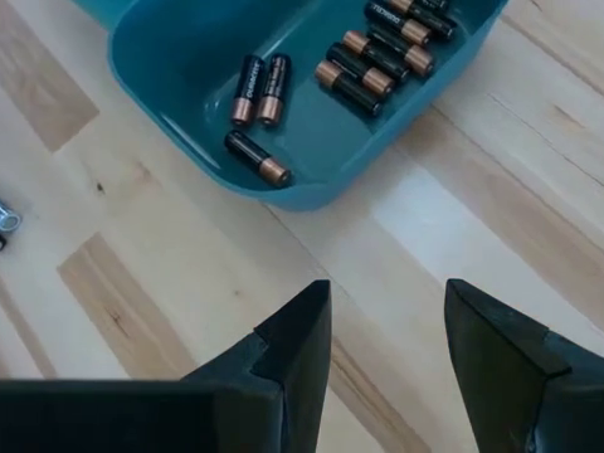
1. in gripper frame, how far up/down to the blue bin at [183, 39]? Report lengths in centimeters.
up: 7.8 centimeters
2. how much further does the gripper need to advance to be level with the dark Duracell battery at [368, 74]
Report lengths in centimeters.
18.0 centimeters
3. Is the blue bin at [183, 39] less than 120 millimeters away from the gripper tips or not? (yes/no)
no
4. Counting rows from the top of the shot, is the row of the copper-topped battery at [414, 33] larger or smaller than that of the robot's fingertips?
smaller
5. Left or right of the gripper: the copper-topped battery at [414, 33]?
right
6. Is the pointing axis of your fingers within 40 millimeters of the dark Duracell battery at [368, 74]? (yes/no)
no
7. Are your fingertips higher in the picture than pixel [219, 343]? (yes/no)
yes
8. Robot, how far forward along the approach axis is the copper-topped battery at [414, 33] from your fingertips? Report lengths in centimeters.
19.1 centimeters
